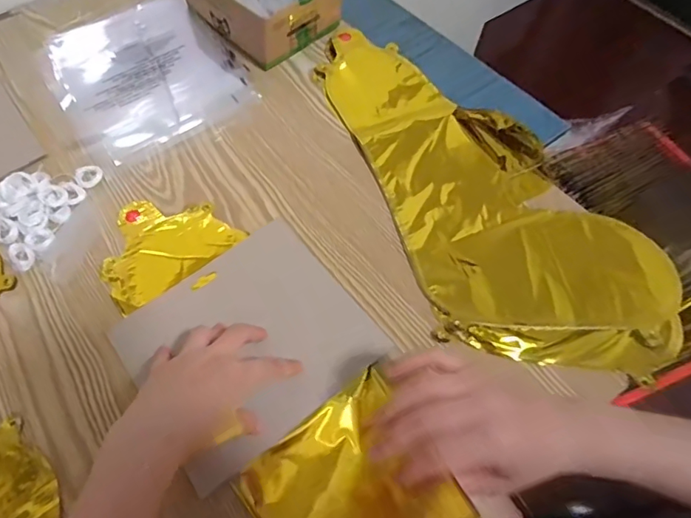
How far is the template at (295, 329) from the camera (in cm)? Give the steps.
Endpoints: (189, 478), (387, 336)
Actual size ≈ 21.1 cm
Size in the image = √((387 − 189)² + (478 − 336)²) = 244 px
Focal length ≈ 490 px
Distance from the camera = focal length × actual size ÷ size in the image = 490 × 21.1 ÷ 244 = 42.4 cm
